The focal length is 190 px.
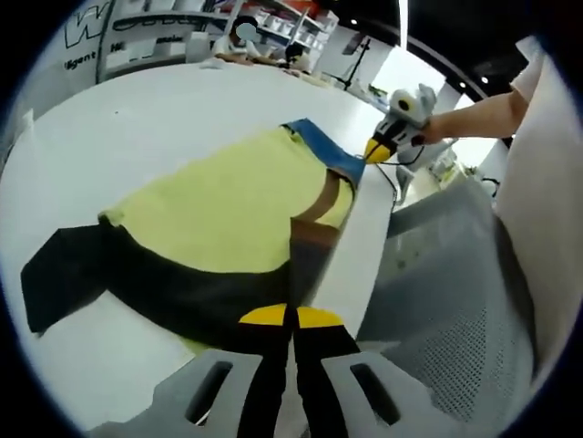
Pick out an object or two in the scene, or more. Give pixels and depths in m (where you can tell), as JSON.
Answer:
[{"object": "white table", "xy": [137, 119]}, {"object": "garment", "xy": [228, 201], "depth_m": 0.205}]

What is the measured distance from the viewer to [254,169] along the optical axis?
25.7 centimetres

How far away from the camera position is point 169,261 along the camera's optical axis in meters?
0.14

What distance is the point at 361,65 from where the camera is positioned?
393.5 centimetres

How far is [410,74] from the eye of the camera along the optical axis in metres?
3.45

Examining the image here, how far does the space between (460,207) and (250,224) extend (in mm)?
294

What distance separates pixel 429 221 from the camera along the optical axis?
258 millimetres

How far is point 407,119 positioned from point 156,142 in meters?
0.44

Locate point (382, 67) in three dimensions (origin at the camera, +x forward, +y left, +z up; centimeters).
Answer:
(369.9, -238.9, 417.4)

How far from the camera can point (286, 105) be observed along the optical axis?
1.699 ft

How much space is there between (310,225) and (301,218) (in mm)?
15

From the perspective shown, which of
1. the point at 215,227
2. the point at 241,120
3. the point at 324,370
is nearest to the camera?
the point at 324,370

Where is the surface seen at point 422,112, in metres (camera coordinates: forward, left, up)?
(0.254, -0.228, 0.191)

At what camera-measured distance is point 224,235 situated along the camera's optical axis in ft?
0.58

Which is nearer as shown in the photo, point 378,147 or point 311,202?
point 311,202

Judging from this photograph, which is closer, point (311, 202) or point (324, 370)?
point (324, 370)

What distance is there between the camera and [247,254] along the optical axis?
174 millimetres

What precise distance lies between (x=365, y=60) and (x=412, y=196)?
429.3 centimetres
